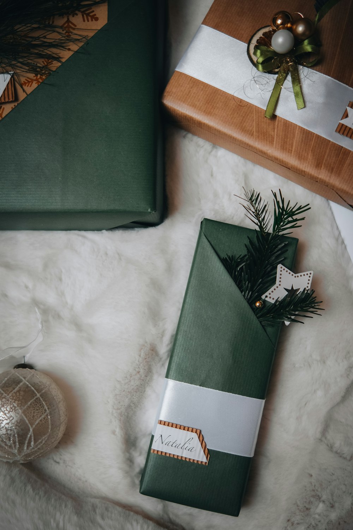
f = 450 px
Tell me how far into the scene the polka dot star sits, measured from the camera. Use a full sentence. The range from the camera to the polka dot star is 38.5 cm.
will need to grip the gift tag @ (x=180, y=442), how wide is it
Use a full sentence. Measured across, the gift tag @ (x=180, y=442) comes to 2.8 cm.
how big is the green satin bow lengthwise
Use a full sentence. A ruler laid along the green satin bow would read about 7.6 cm.
Where along the depth axis is the green satin bow, counting from the camera? Use a full sentence. The depth of the green satin bow is 37.2 cm.
